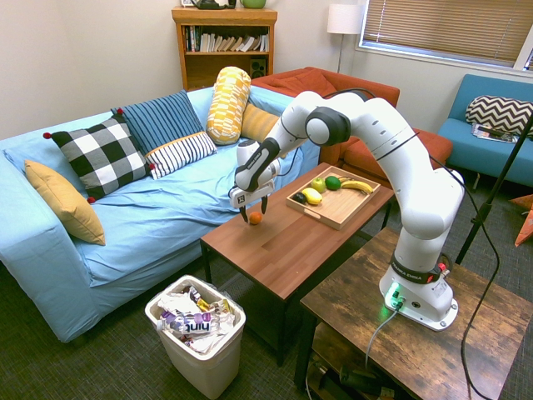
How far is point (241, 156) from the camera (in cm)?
120.7
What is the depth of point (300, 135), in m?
0.980
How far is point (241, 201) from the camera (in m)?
1.305
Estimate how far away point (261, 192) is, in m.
1.349
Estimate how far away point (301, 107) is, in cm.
92.6
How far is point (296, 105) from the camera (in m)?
0.944
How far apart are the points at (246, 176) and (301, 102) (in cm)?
31.4
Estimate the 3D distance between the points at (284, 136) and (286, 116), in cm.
5.9
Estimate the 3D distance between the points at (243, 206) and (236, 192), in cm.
8.3
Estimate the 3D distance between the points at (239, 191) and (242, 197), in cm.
3.5
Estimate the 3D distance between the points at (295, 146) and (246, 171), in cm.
19.3
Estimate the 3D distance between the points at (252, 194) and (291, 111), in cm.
45.4
